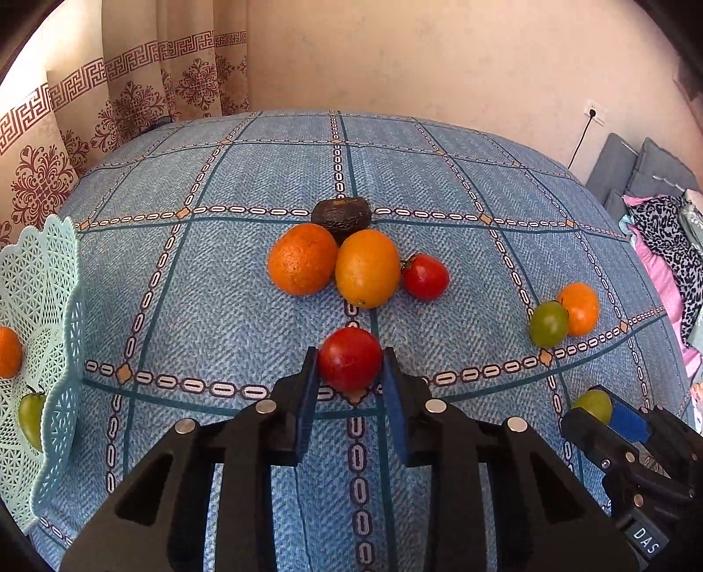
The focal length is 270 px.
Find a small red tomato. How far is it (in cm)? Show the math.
Position in the image: (350, 358)
Opposite edges: (333, 387), (366, 330)
Size in pixels = sqrt((366 - 333)**2 + (387 - 330)**2) = 66 px
Actual size ~ 2.8 cm
Distance from the camera = focal length * actual size / size in pixels = 270 * 2.8 / 66 = 11.5 cm
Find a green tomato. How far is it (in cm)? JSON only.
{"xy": [550, 318], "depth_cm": 12.6}
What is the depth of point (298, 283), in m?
0.132
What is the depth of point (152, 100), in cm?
31.5
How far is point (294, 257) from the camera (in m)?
0.128
